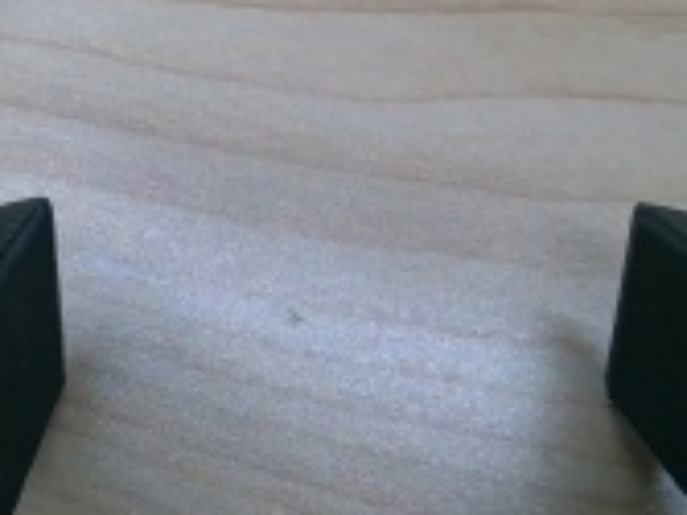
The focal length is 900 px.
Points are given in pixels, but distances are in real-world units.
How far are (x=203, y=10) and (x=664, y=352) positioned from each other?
0.085m

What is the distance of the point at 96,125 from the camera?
0.125 meters

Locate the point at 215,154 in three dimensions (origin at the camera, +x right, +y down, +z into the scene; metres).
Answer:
(-0.018, -0.015, 0.125)

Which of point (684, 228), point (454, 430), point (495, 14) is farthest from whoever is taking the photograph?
point (495, 14)

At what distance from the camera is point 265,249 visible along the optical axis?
120mm

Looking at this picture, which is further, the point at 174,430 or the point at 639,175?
the point at 639,175

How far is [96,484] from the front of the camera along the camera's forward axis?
104 millimetres

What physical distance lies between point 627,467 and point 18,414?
0.073 metres

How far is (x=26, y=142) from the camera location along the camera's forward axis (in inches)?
4.82

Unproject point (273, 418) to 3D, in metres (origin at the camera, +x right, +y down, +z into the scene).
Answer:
(-0.009, 0.020, 0.110)

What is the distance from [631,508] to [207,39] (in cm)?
8.7

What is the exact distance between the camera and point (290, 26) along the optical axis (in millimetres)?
136

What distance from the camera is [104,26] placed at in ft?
0.435

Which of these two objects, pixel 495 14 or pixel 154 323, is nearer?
pixel 154 323

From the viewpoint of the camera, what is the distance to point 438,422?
4.41 inches

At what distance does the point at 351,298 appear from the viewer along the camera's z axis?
0.387 ft

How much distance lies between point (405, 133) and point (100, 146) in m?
0.043

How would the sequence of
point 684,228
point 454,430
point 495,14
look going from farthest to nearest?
1. point 495,14
2. point 454,430
3. point 684,228

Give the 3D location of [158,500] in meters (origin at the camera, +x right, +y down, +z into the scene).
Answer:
(-0.022, 0.028, 0.104)

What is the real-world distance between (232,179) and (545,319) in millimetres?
46

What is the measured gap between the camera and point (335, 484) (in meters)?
0.107
